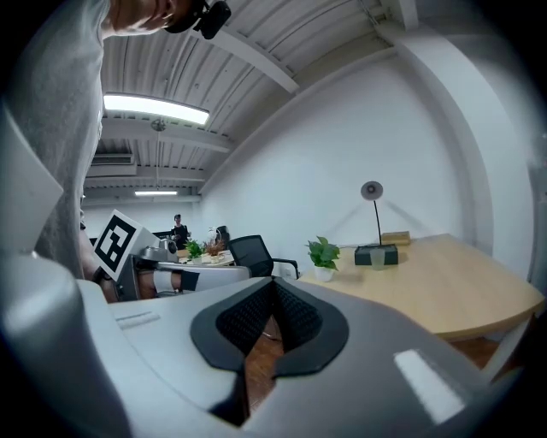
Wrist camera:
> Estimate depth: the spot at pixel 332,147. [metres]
1.2
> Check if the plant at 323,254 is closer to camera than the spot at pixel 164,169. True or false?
True
